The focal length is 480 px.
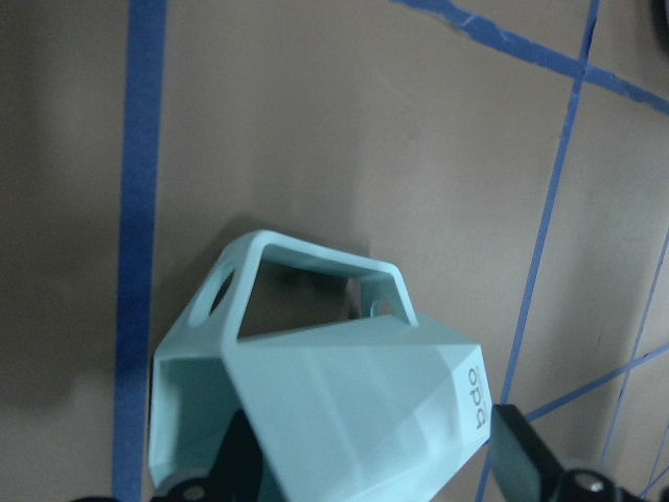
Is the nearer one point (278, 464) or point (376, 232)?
point (278, 464)

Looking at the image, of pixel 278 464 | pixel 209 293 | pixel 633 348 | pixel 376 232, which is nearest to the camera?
pixel 278 464

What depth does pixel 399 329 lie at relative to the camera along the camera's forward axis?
0.572ft

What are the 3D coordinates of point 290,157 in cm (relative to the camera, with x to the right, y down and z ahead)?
(-1.7, -3.4, 17.1)

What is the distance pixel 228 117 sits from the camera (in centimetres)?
15.3

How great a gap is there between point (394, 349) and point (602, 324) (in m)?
0.326

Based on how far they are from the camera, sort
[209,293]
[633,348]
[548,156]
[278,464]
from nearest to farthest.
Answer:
[278,464] < [209,293] < [548,156] < [633,348]

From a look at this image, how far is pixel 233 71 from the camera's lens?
0.150 m

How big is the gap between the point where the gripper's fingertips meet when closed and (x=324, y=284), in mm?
61

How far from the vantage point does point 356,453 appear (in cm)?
12.3

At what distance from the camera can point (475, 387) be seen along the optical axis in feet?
0.571

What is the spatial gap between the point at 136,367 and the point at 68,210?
5.5cm

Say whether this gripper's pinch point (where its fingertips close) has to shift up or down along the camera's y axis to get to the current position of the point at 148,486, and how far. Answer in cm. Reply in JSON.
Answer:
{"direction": "down", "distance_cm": 2.5}

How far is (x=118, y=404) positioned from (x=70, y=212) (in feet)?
0.210

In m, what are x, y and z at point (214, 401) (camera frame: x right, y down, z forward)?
(-0.043, 0.052, 0.169)

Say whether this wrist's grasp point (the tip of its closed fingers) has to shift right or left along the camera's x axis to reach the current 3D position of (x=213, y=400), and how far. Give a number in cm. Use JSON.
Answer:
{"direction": "left", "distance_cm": 5.5}

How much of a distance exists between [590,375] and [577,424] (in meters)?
0.048

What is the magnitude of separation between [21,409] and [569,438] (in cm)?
43.3

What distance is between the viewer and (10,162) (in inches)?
4.74

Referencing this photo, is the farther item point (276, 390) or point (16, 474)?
point (16, 474)

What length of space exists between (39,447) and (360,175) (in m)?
0.141

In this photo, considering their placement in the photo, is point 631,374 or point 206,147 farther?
point 631,374

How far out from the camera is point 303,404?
12.3 centimetres

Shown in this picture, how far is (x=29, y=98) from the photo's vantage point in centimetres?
11.9

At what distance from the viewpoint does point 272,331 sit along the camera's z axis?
18.7cm

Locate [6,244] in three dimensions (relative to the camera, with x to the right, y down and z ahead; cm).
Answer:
(-8.5, -0.2, 12.5)

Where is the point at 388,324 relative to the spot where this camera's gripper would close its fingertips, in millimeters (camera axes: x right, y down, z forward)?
(6, -31, 16)
